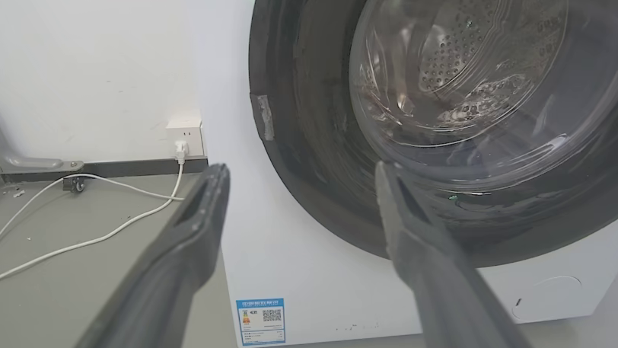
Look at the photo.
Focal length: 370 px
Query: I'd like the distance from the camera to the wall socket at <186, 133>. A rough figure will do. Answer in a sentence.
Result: It's roughly 1089 mm from the lens.
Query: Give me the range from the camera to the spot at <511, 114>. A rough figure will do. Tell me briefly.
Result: 450 mm, roughly.
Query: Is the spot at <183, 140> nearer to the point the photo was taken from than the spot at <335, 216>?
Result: No
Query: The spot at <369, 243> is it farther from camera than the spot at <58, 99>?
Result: No
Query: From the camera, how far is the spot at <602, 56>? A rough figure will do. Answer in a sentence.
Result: Its depth is about 390 mm.
